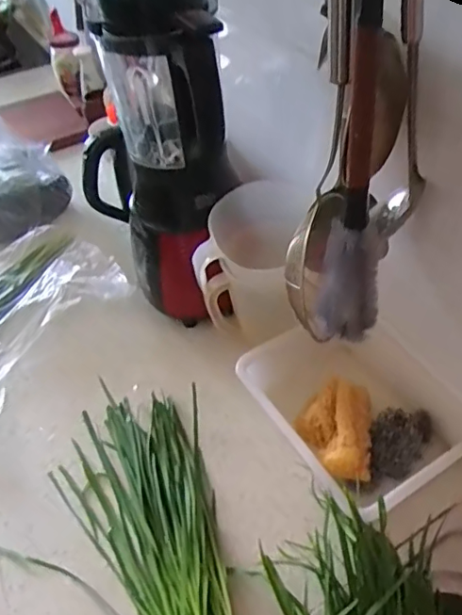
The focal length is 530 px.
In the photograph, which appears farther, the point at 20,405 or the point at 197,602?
the point at 20,405

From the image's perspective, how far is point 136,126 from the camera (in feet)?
2.330

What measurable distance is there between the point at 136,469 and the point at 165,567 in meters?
0.136

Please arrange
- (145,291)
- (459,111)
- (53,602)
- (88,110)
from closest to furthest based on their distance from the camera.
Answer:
(459,111), (53,602), (145,291), (88,110)

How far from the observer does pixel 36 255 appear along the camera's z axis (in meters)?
0.962

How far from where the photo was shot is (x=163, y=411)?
743mm

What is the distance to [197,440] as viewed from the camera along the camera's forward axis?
70.7 centimetres

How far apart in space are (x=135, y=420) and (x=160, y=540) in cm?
17.7

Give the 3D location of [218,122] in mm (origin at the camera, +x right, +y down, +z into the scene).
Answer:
(-15, -213, 609)

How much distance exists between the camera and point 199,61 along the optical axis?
1.812ft

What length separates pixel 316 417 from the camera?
0.661m

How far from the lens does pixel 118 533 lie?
2.089 feet

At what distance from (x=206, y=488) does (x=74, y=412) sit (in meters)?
0.225

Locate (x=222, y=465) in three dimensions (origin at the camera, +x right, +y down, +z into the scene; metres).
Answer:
(-0.011, 0.202, 0.689)

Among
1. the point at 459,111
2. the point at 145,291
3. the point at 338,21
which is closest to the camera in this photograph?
the point at 338,21

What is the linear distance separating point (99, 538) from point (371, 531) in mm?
311

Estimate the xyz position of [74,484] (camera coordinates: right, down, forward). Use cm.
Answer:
(-19.6, 22.2, 68.4)

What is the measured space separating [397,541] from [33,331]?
60.3 cm

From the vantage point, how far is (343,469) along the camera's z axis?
1.968 feet

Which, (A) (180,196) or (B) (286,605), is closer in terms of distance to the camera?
(B) (286,605)

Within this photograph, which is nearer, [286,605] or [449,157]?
[449,157]

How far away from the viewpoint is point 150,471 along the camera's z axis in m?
0.682

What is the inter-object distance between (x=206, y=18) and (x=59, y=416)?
0.540 metres
